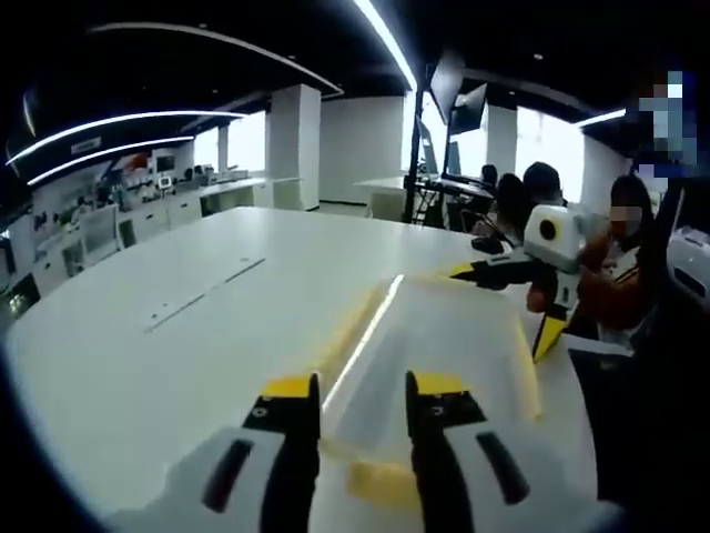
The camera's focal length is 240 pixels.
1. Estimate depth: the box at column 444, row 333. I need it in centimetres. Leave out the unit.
27.3
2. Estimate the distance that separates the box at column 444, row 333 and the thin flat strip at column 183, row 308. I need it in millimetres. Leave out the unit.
385
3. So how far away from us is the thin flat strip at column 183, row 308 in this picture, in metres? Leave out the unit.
0.288
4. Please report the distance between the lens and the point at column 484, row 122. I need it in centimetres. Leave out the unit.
355.6
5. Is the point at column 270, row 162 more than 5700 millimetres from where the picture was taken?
no
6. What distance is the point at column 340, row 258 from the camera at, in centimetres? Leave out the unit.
48.2
